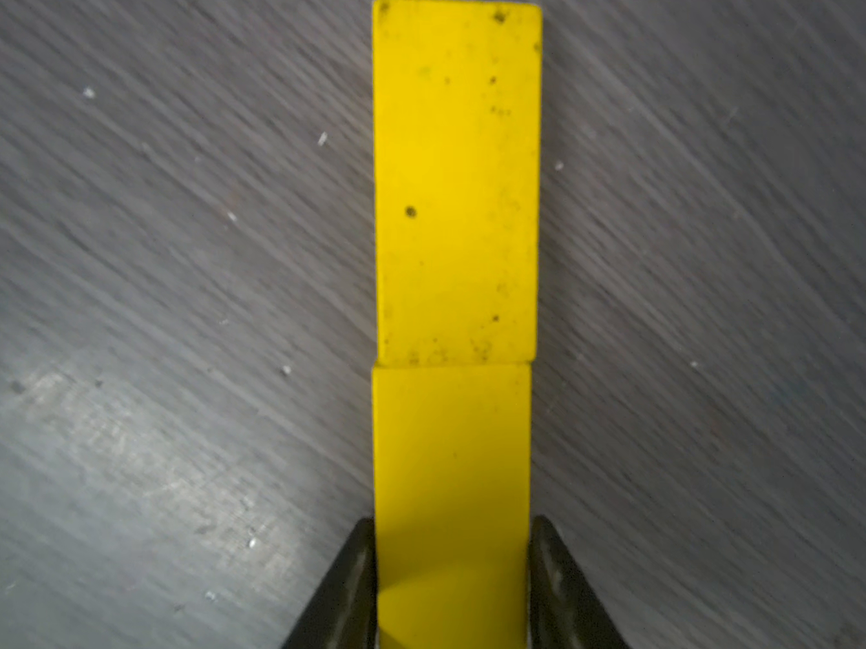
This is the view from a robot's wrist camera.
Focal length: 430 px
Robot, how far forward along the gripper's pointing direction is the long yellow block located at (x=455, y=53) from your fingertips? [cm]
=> About 2.2 centimeters.
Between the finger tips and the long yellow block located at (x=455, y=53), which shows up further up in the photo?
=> The long yellow block located at (x=455, y=53).
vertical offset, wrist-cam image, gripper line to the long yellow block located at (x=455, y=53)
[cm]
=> 8.8 centimeters up.
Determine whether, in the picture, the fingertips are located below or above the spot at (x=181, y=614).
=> Above.
